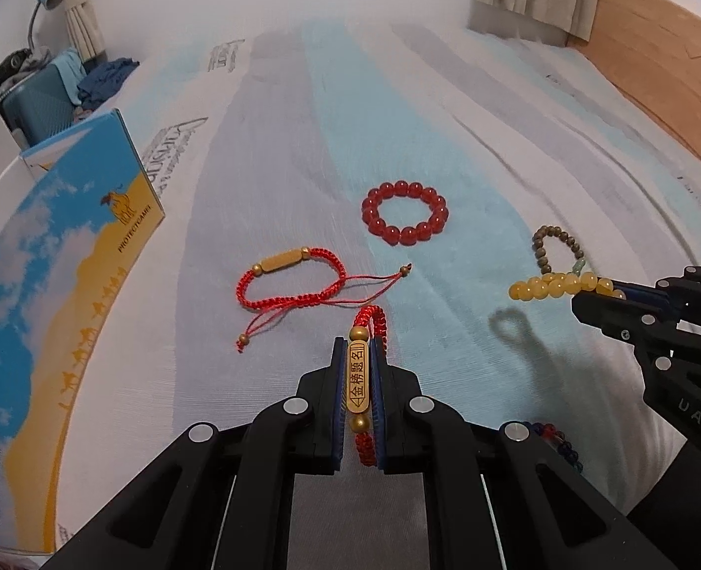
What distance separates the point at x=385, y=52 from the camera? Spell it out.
sixty-two centimetres
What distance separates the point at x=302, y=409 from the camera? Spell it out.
eight centimetres
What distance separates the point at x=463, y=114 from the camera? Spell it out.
forty centimetres
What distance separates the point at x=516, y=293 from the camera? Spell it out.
sixteen centimetres
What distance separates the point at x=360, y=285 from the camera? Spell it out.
twenty-one centimetres
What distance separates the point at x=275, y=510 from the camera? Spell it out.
four centimetres
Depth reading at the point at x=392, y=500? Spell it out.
thirteen centimetres
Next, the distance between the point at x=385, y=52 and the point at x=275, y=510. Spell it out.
eighty-six centimetres
